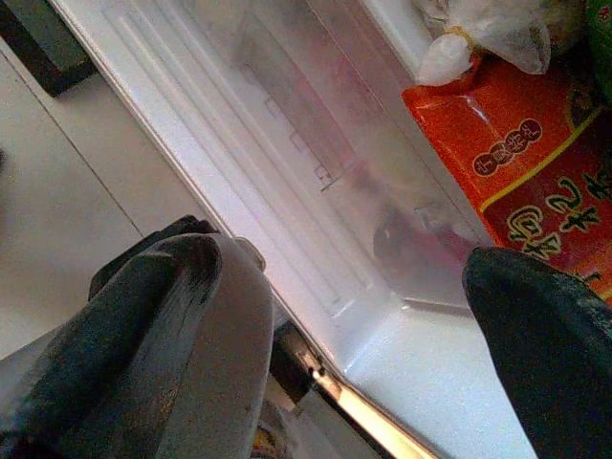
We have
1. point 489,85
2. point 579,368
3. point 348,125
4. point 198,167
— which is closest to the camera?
point 579,368

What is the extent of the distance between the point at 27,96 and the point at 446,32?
0.589 m

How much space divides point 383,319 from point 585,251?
32.1 centimetres

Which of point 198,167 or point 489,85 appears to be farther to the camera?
point 198,167

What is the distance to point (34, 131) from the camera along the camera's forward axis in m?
0.555

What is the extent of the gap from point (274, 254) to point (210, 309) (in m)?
0.415

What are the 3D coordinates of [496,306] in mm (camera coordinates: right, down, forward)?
(44, 19, 89)

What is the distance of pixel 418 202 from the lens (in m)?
0.391

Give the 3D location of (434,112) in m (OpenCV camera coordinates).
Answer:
(0.078, -0.068, 0.233)

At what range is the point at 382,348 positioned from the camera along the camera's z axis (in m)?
0.488

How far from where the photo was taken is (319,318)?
0.511 metres

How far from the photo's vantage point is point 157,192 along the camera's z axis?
57.2cm

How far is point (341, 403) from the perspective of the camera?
48.6 cm

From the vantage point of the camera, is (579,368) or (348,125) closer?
(579,368)

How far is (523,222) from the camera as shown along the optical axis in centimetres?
22.8

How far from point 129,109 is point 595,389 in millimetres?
570

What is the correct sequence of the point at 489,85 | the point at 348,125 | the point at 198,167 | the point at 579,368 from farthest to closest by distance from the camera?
the point at 198,167 > the point at 348,125 > the point at 489,85 > the point at 579,368

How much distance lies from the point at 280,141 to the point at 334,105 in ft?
0.297

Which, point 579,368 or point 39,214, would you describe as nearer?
point 579,368

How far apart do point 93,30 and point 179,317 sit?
0.544 metres

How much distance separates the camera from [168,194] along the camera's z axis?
1.883 ft

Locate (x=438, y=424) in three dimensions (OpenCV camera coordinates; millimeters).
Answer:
(118, 177, 344)

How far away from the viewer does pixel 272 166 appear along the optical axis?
49.7cm
